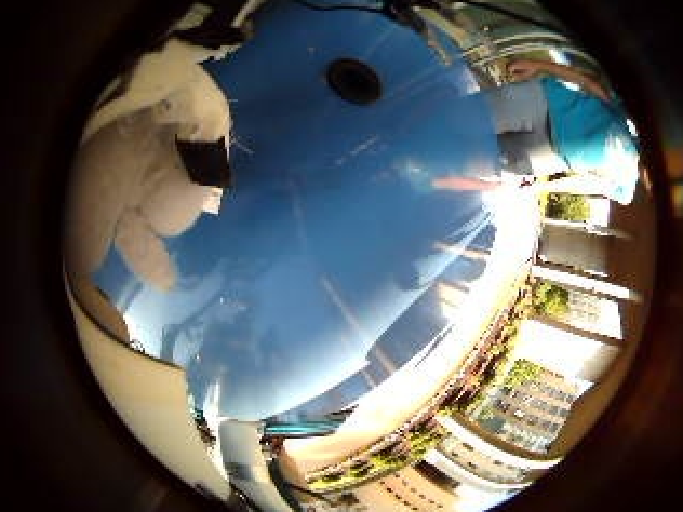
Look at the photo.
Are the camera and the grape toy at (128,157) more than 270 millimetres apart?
I can't find the grape toy in this picture.
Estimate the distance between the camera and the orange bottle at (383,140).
This image doesn't seem to have an orange bottle in it.
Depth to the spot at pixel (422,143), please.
about 175 millimetres
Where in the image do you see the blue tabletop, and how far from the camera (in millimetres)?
(351,245), 173 millimetres
